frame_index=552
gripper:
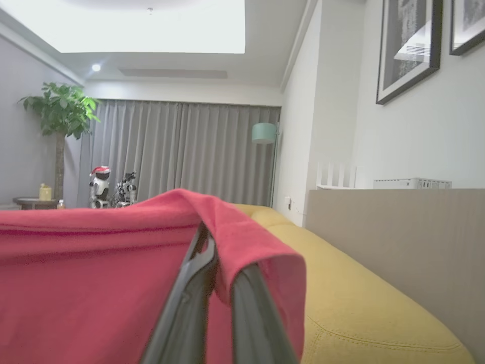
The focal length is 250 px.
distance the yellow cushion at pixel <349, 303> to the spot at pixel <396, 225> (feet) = 1.2
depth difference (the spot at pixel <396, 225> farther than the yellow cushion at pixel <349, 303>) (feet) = 0.9
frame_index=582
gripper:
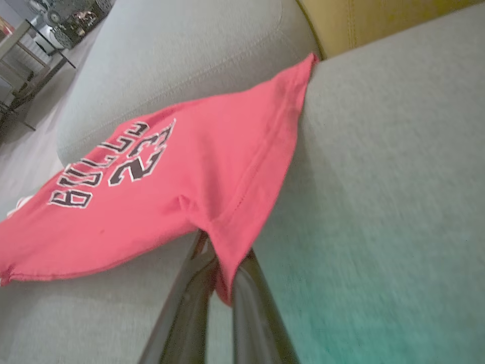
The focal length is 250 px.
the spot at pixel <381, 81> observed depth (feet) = 0.6
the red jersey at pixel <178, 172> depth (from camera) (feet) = 0.6
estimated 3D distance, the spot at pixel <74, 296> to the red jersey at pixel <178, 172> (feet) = 0.4
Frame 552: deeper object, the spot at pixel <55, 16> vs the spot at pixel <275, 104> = spot at pixel <275, 104>
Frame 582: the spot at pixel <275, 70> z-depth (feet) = 1.3
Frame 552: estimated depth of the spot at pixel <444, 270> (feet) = 1.7
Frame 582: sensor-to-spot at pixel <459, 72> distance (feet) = 0.6
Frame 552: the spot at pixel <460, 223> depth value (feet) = 1.6
